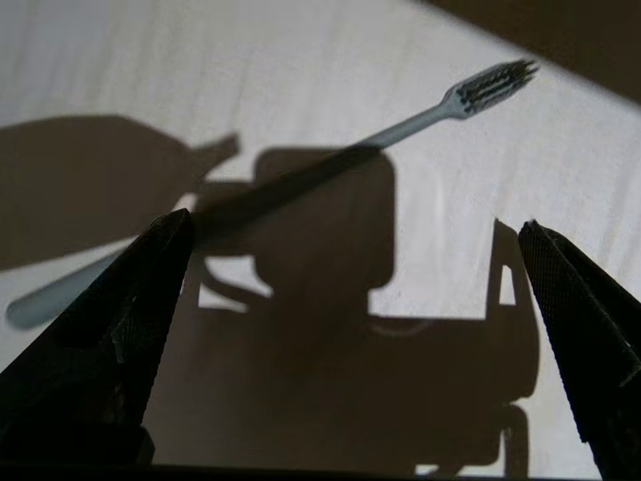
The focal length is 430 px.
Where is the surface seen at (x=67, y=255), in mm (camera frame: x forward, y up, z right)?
(141, -5, -84)

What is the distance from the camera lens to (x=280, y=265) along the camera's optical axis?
0.469ft

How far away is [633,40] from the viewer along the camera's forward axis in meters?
0.14

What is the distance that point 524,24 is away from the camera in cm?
14.3

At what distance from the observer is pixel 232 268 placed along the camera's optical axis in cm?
14.3

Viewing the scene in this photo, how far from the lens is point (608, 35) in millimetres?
143

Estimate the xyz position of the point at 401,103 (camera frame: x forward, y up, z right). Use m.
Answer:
(0.143, 0.046, 0.027)

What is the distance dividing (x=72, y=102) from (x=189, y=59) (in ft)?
0.14

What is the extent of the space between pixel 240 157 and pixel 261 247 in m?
0.03

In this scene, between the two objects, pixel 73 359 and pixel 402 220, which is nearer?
pixel 73 359

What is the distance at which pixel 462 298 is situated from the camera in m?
0.14

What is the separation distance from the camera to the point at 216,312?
0.14m

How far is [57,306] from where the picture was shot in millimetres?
141

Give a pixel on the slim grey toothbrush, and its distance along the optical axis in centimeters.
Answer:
(407, 126), 14.3 centimeters

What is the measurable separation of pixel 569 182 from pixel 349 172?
0.245 ft

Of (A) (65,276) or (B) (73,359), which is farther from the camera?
(A) (65,276)

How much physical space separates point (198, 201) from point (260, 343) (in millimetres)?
51
